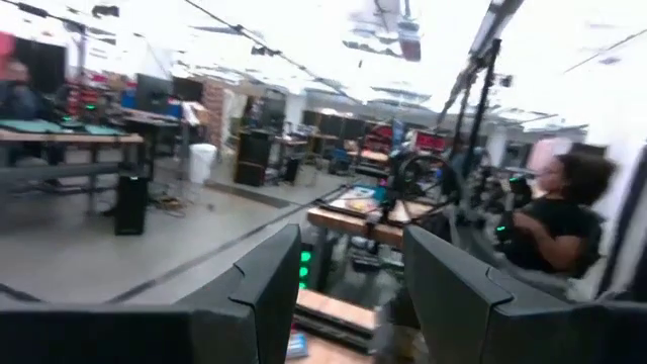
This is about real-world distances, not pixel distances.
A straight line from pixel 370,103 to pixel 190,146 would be 3.13 meters long.
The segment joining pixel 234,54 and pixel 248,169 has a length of 2.01 meters.
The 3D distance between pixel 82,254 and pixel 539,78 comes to 6.05 meters.
